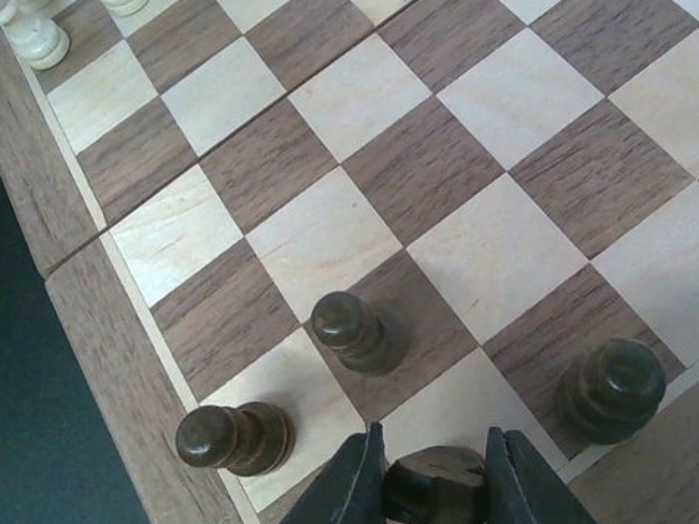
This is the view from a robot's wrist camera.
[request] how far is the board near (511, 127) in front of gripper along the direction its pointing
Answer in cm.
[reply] Estimated 7.2 cm.
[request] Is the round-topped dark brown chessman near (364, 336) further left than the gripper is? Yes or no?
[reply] yes
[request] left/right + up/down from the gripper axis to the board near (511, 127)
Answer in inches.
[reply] The gripper should go 0.7 in right and 1.6 in up.
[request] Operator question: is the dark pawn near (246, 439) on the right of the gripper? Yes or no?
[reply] no
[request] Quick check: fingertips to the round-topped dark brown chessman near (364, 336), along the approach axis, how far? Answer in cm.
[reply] That'd be 2.1 cm.
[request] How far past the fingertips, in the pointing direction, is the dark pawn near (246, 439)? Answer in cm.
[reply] Roughly 1.4 cm.
